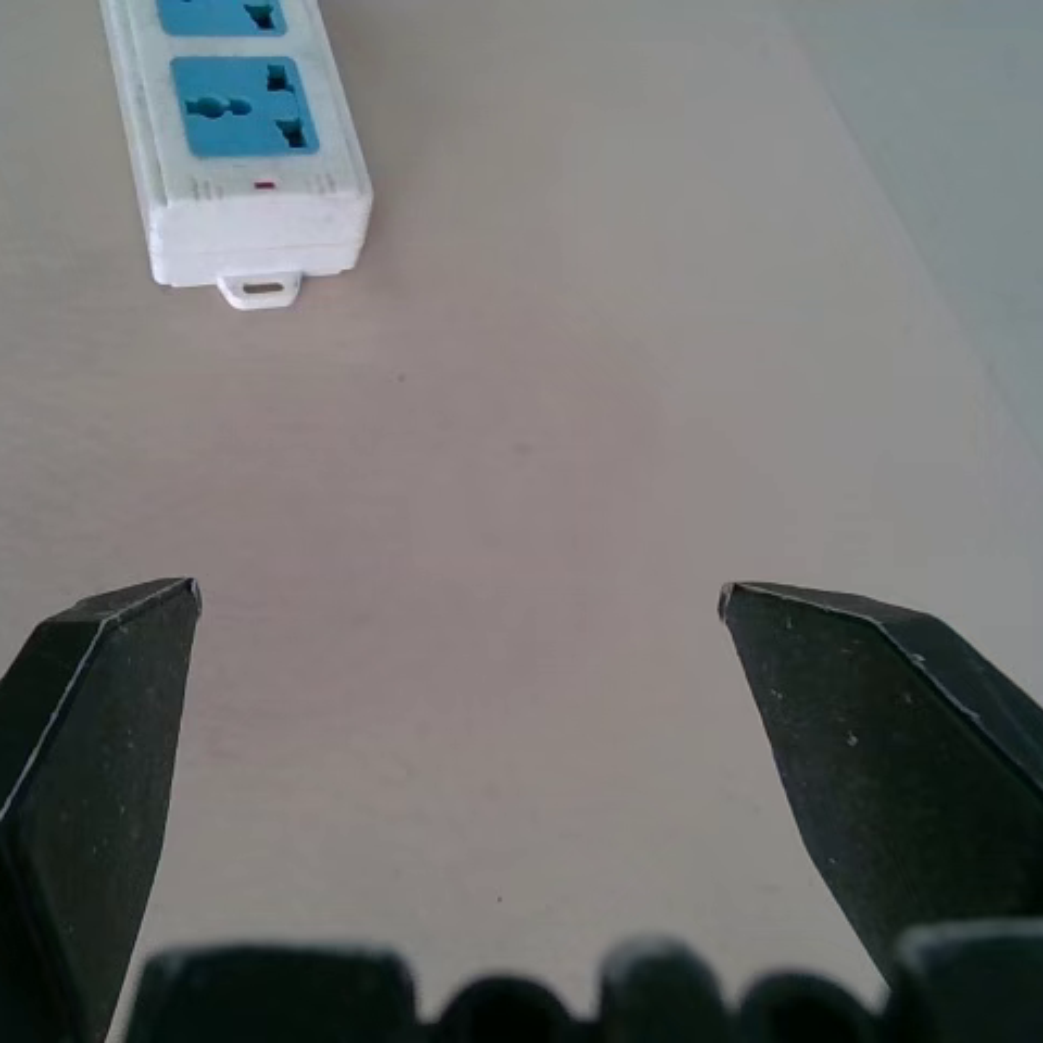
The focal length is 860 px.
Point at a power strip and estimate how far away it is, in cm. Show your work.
Pixel: (255, 190)
Opposite edges: (134, 164), (351, 123)
Apparent size = √((351 - 134)² + (164 - 123)²) = 221 px
Real size ≈ 5.3 cm
Distance = focal length × real size / apparent size = 860 × 5.3 / 221 = 20.6 cm
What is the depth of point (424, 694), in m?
0.207
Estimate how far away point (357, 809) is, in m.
0.193
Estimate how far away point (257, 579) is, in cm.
20.9
